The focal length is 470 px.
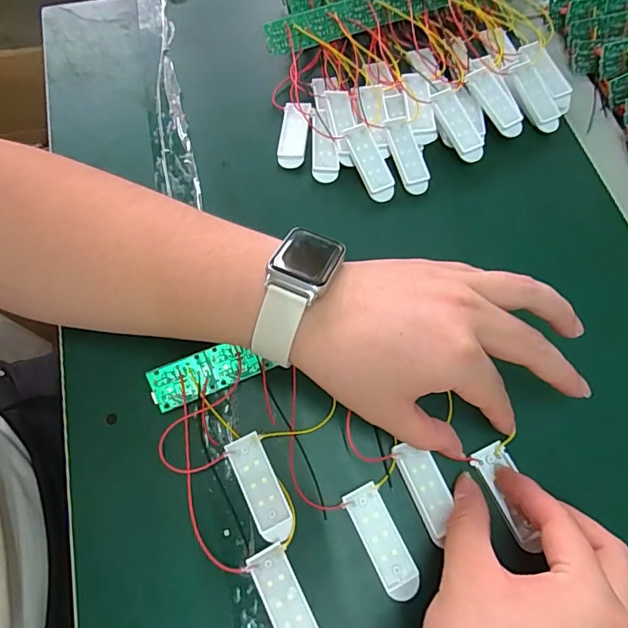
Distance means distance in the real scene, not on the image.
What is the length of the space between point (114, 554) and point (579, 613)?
22.3 centimetres

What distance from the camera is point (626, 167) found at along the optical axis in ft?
1.176

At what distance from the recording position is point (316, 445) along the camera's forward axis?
0.278 meters

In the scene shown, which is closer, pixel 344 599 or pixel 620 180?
pixel 344 599

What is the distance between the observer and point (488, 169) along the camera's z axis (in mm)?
348

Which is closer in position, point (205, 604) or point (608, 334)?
point (205, 604)

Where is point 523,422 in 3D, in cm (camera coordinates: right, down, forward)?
(12.4, 6.4, 28.1)

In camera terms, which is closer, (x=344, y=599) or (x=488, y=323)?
(x=488, y=323)

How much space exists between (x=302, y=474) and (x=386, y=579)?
68mm

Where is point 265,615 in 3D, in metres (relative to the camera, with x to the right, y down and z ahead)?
(-0.025, 0.155, 0.248)

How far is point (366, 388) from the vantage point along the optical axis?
0.232m

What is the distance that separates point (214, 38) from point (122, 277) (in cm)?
26.3

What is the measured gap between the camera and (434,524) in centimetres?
25.9

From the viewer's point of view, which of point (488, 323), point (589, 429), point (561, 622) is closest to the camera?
point (561, 622)

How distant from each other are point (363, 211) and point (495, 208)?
95 mm

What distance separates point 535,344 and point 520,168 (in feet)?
0.568

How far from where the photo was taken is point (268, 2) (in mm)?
400

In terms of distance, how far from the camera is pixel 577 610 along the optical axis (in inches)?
7.45

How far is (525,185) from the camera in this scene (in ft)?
1.132

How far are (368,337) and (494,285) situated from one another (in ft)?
0.235

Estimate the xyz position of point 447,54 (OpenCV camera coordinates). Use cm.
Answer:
(11.0, -21.3, 37.9)

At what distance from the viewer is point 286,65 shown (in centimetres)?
36.8

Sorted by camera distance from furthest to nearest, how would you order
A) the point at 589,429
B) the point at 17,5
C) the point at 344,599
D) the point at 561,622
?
1. the point at 17,5
2. the point at 589,429
3. the point at 344,599
4. the point at 561,622
